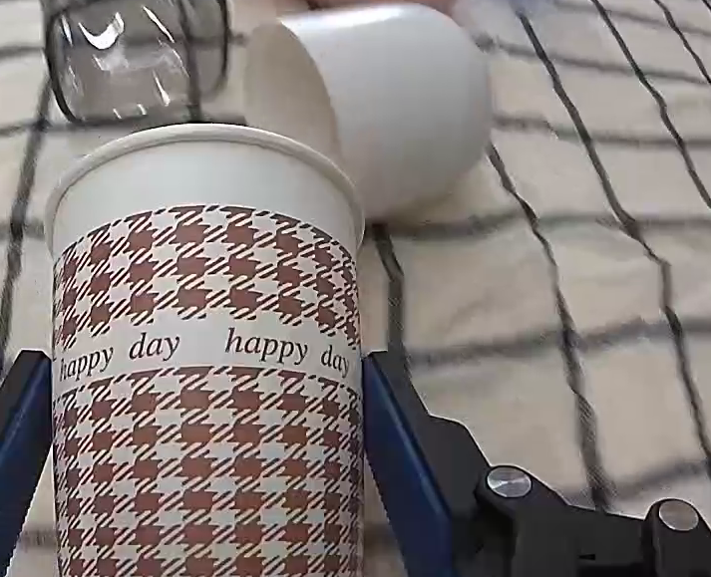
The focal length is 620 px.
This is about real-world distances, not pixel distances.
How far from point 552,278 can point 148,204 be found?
15.1 cm

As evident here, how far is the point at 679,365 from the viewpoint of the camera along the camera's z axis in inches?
7.82

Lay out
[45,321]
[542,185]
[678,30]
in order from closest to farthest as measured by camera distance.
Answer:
[45,321]
[542,185]
[678,30]

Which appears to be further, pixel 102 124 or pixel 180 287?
pixel 102 124

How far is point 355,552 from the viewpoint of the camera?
0.327ft

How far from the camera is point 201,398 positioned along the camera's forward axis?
0.288ft

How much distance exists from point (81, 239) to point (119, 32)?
0.587 ft

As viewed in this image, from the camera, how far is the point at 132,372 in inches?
3.50

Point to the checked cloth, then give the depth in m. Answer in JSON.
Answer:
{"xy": [662, 331], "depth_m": 0.205}

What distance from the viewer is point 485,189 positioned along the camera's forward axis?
0.739 ft

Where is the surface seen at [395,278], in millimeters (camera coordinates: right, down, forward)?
(13, -3, 198)

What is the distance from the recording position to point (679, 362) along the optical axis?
0.20 m

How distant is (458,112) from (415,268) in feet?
0.17

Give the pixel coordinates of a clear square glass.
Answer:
(129,21)

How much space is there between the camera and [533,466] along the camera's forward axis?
171mm

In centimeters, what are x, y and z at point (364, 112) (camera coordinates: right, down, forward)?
(0.3, -4.6, 15.6)

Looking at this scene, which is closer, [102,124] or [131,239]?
[131,239]

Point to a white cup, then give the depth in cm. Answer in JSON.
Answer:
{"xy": [373, 101], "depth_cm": 15.8}

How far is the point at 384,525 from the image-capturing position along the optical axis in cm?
15.6

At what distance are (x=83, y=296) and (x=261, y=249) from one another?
3.2 centimetres

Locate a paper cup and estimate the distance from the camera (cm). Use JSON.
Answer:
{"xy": [208, 411], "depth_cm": 8.8}
